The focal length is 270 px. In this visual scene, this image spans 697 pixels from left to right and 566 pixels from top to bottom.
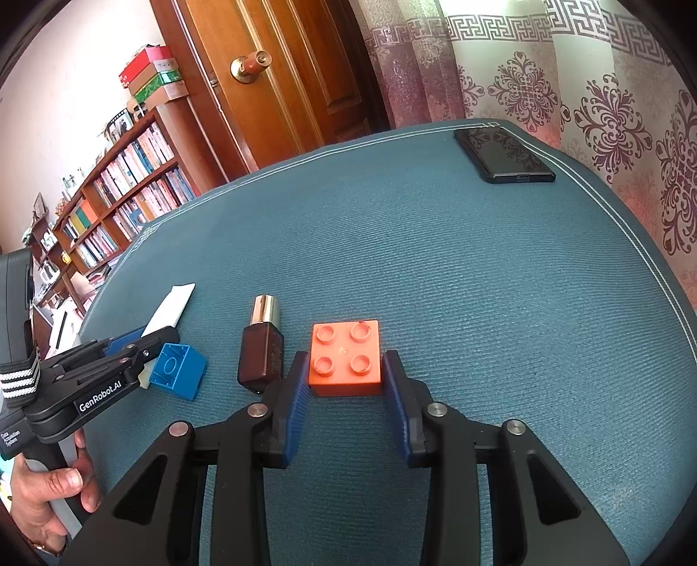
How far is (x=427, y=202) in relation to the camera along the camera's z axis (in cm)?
21.0

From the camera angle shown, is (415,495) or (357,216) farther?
(357,216)

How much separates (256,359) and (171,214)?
0.505 metres

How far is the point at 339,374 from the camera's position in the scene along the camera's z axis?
112mm

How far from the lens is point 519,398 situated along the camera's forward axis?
9.4 cm

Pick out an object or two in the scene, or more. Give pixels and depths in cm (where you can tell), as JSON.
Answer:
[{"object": "black phone", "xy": [505, 155], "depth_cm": 22.1}, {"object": "blue brick", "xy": [178, 370], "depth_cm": 14.0}, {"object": "patterned curtain", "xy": [610, 109]}, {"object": "orange four-stud brick", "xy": [346, 356], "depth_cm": 11.6}, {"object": "bottle", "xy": [261, 348], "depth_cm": 13.6}]

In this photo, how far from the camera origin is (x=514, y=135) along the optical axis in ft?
0.867

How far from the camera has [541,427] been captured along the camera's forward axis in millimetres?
80

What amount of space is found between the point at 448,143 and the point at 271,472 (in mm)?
377

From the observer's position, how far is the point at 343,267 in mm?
186

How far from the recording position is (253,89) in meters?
0.442

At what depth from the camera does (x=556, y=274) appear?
0.410 ft

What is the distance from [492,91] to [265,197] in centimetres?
40.8

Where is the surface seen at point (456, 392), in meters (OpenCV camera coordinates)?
(0.051, 0.046, 0.107)

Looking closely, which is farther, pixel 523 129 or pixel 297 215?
pixel 523 129

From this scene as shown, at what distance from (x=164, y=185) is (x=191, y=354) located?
1304mm

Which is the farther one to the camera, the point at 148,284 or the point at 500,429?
the point at 148,284

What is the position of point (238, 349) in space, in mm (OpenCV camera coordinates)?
(-69, 39, 164)
